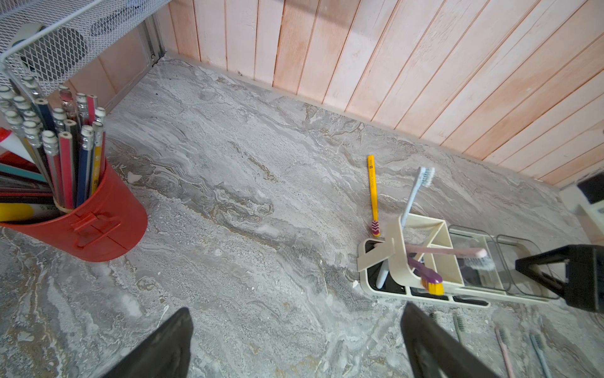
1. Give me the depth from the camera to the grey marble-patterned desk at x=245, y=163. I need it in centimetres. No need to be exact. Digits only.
39
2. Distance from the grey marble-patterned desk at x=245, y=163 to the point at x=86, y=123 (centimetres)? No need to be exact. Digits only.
22
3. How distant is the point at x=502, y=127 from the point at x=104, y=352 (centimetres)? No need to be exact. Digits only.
83
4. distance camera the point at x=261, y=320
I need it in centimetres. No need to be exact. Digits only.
28
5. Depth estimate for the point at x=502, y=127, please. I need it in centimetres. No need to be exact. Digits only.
51
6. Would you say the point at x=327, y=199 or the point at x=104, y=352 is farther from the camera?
point at x=327, y=199
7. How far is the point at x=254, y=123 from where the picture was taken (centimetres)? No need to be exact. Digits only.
44
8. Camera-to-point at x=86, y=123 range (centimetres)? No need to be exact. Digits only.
19
